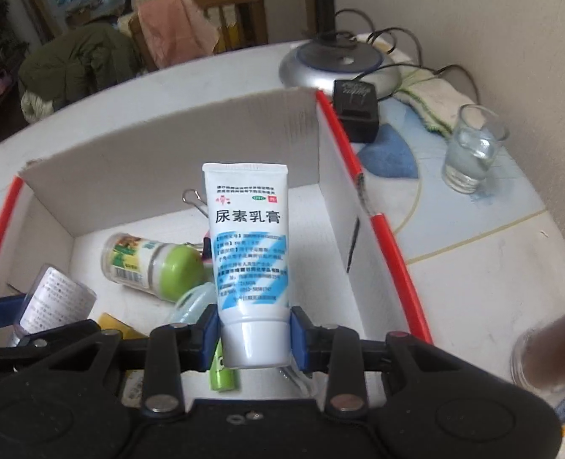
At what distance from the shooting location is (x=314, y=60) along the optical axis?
1.290 feet

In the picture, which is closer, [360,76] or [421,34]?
[360,76]

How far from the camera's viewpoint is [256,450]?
43 mm

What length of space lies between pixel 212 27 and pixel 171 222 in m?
0.908

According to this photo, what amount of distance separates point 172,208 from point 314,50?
0.311 meters

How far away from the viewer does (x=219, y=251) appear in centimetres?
13.6

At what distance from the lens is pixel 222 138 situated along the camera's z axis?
0.243 m

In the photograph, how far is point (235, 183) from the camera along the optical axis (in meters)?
0.149

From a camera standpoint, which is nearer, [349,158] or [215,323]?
[215,323]

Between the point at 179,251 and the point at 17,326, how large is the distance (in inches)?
5.06

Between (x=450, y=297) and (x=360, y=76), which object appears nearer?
(x=450, y=297)

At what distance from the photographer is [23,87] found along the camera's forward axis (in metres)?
0.842

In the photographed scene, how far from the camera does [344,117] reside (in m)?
0.312

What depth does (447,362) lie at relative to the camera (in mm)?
72

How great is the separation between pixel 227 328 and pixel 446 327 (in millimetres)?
185

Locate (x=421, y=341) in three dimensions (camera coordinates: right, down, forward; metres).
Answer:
(0.042, 0.033, 0.084)

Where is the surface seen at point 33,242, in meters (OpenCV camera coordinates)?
(-0.224, 0.010, 0.218)
